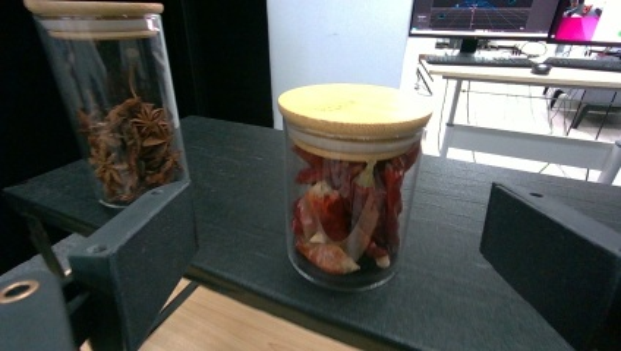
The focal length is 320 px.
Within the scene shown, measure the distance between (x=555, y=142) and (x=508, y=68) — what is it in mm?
409

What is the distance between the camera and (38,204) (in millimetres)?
216

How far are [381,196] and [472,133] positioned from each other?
1.676 metres

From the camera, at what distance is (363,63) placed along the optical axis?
188.5 centimetres

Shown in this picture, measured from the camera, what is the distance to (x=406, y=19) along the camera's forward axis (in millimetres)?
1765

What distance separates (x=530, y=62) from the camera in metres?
1.430

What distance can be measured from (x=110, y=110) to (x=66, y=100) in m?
0.027

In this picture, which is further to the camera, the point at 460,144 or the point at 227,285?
the point at 460,144

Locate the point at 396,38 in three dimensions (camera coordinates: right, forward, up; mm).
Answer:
(490, 1808, 783)

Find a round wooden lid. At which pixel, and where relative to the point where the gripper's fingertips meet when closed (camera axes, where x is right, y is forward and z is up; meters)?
(355,107), offset (0.011, 0.025, 0.036)

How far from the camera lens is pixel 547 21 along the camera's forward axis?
5.348 ft

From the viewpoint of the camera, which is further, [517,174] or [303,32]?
[303,32]

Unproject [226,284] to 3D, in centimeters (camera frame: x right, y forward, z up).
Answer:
(-4.2, 16.1, -5.5)

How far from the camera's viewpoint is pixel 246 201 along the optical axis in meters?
0.225

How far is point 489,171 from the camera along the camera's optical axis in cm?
27.1

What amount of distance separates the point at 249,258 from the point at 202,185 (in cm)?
9.3

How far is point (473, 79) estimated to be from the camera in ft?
4.372

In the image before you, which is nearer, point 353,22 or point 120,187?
point 120,187
